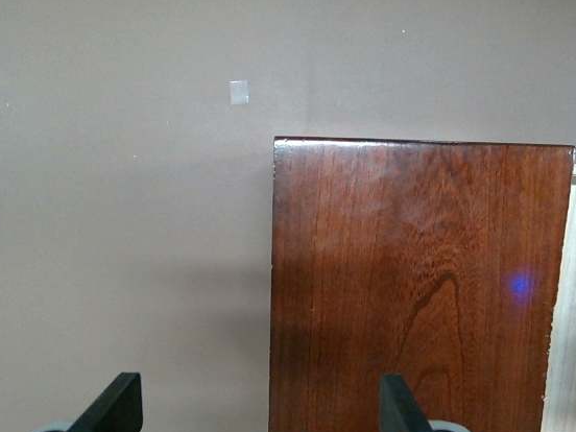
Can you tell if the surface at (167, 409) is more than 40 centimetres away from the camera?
yes
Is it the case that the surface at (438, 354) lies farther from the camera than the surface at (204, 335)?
no
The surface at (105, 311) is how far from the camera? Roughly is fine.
roughly 58 centimetres
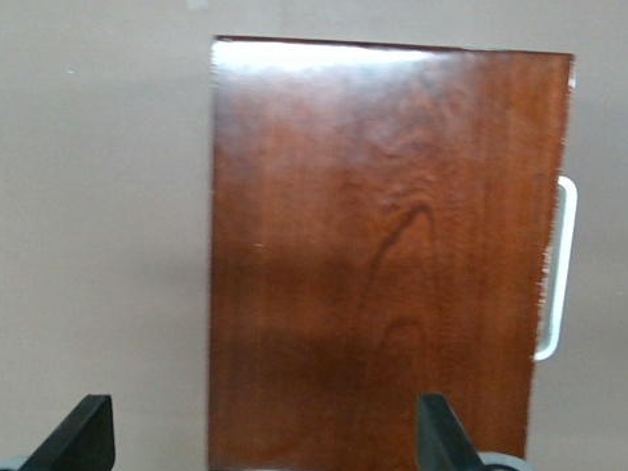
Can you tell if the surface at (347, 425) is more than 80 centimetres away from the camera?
no
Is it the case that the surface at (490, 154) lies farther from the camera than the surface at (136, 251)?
no
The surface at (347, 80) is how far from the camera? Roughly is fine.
roughly 36 centimetres
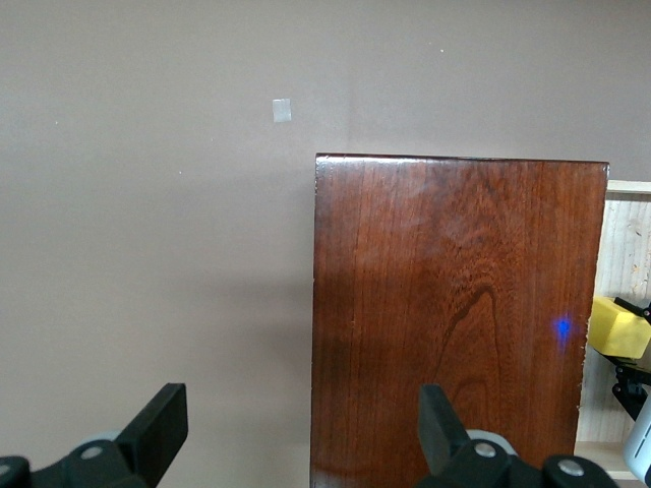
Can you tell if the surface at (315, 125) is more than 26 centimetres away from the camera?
yes
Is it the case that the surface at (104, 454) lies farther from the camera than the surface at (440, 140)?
no
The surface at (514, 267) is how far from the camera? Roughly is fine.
roughly 35 centimetres
